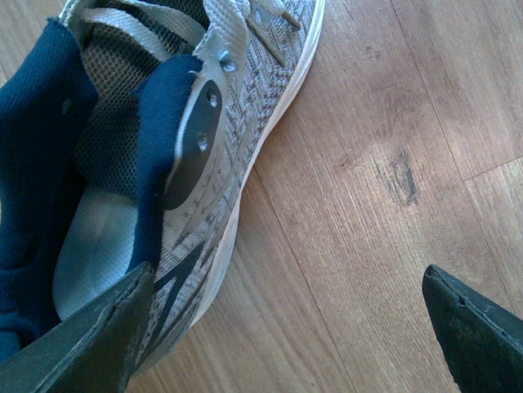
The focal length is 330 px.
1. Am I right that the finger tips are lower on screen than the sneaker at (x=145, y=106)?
yes
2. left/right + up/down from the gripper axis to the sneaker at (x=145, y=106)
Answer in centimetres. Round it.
left 4 and up 5
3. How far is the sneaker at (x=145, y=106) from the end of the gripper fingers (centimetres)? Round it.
6
